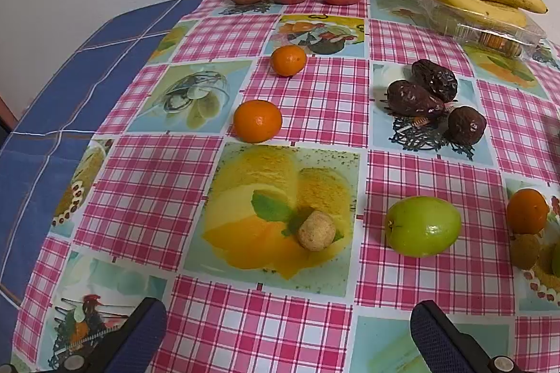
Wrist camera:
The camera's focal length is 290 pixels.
Which side of the small orange at pixel [256, 118], right or left from the camera's view, is farther from the green fruit at pixel [420, 225] for a hand to reach in?
left
From which side of the photo should a sideways-moving cover start so that the green fruit at pixel [420, 225] stays visible longer than the small orange at pixel [256, 118], left or right?
left
